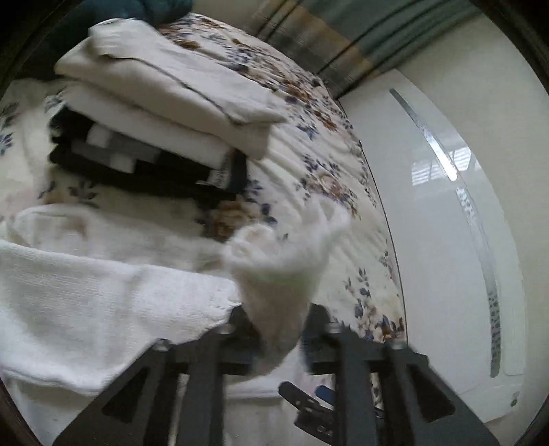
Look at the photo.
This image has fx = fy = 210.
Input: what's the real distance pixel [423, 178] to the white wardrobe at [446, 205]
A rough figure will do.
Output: about 16 centimeters
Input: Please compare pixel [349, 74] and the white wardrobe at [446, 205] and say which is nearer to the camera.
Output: the white wardrobe at [446, 205]
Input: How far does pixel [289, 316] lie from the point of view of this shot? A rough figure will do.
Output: about 8 centimeters
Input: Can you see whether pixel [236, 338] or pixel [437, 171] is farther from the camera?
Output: pixel [437, 171]
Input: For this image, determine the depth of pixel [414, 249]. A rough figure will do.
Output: about 65 centimeters
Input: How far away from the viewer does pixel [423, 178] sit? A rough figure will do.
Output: about 68 centimeters
